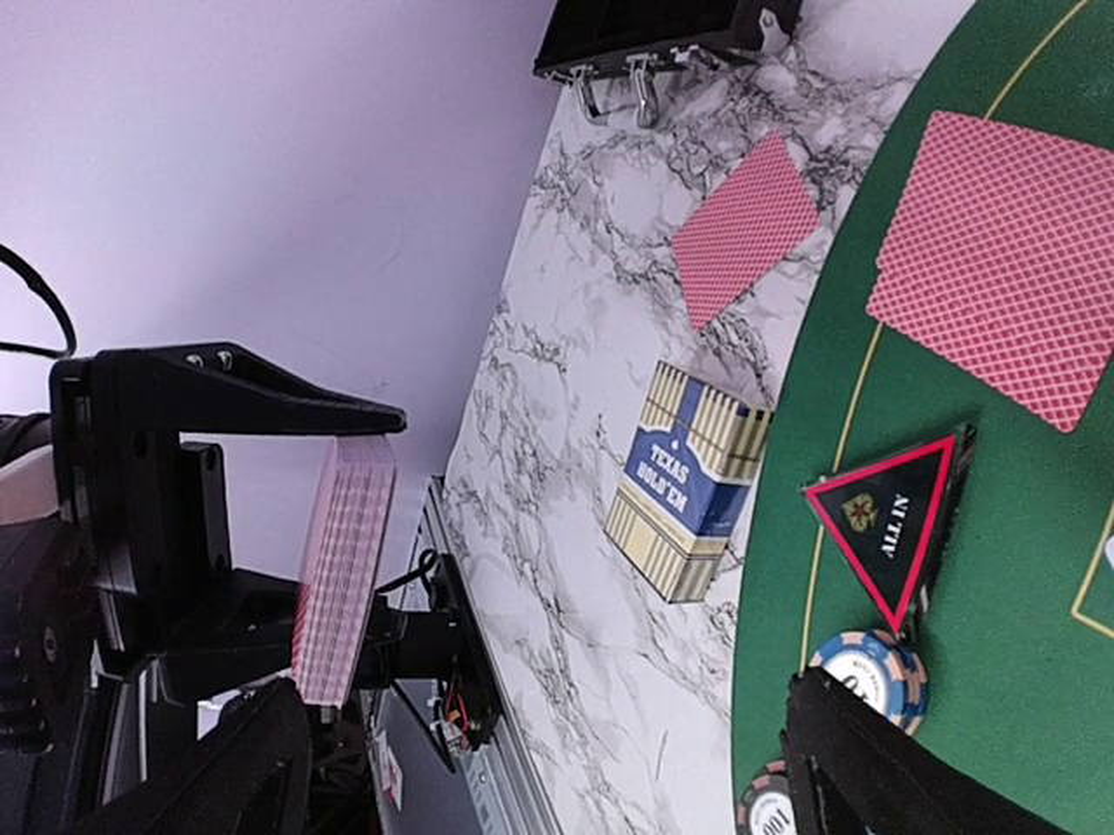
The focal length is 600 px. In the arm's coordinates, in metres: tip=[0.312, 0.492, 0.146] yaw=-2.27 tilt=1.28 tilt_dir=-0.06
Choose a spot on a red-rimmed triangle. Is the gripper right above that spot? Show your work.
Red-rimmed triangle: pixel (879, 508)
Where the gripper would land: (911, 660)
Error right in the image ≈ -0.003 m
Error up in the image ≈ 0.047 m
Image right, in the arm's axes = (cos(yaw), sin(yaw)) = (cos(-2.27), sin(-2.27)) = (-0.644, -0.765)
Image up, in the arm's axes = (-sin(yaw), cos(yaw)) = (0.765, -0.644)
Move = error right × image right + error up × image up = -0.003 × (-0.644, -0.765) + 0.047 × (0.765, -0.644) = (0.038, -0.028) m
Target = tip + move = (0.312, 0.492) + (0.038, -0.028) = (0.350, 0.464) m
Distance to move = √(0.038² + (-0.028)²) = 0.047 m
Lined up (within 0.02 m)? 0.047 ≥ 0.02, so no
